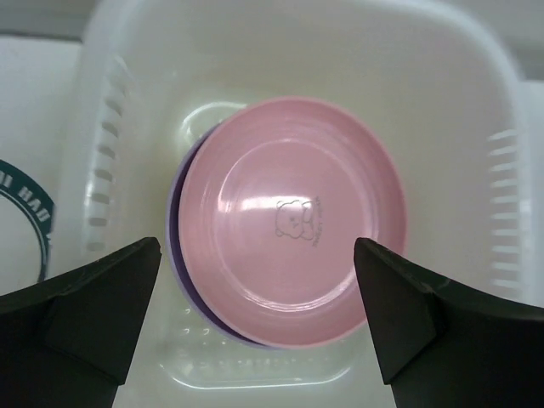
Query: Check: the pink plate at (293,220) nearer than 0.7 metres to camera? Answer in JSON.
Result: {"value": true}
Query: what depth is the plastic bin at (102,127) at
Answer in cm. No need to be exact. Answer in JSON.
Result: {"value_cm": 17}
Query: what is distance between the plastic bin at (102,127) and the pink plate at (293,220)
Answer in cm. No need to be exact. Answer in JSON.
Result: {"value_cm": 16}
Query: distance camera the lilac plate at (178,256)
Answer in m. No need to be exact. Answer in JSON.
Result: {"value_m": 0.25}
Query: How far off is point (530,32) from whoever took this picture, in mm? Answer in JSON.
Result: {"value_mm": 386}
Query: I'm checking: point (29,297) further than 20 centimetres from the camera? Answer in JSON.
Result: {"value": false}
